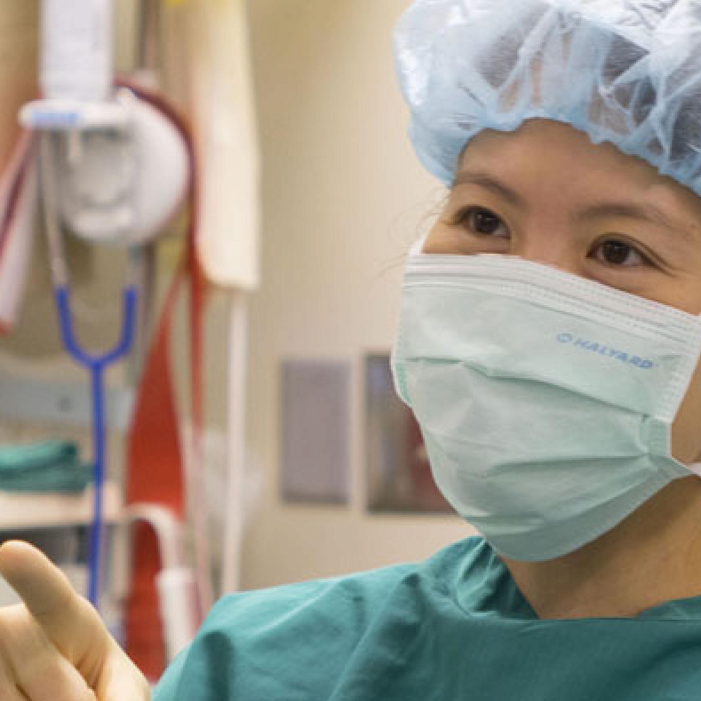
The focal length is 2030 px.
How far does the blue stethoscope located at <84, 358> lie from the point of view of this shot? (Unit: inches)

It's 68.2 in away.

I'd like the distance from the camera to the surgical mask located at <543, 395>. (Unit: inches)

It's about 36.3 in away.

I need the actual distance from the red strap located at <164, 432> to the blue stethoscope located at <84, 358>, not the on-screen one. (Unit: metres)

The distance is about 0.134 m.

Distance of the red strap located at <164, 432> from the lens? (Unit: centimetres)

I'd say 183.6 cm.

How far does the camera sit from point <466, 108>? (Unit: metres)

0.971 m, roughly.

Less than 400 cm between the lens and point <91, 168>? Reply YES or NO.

YES

